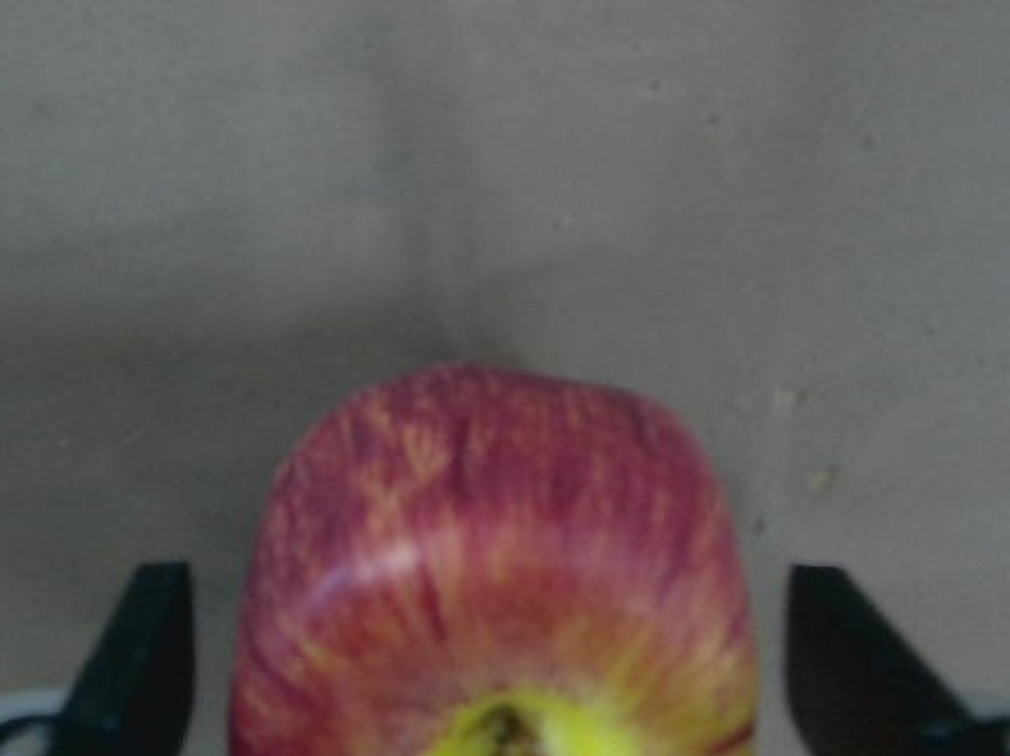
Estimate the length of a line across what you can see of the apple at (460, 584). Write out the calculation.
Physical size ~ 5.1 cm
Endpoints: (247, 584), (743, 584)
Size in the image = 743 - 247 = 496 px
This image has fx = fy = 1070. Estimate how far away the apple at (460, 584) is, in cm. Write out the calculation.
Depth = focal length * physical size / size in the image = 1070 * 5.1 / 496 = 11.0 cm
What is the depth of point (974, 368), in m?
0.156
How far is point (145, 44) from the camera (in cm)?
14.7
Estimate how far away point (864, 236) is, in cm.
15.2
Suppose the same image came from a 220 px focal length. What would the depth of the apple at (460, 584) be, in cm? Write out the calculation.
Depth = focal length * physical size / size in the image = 220 * 5.1 / 496 = 2.3 cm
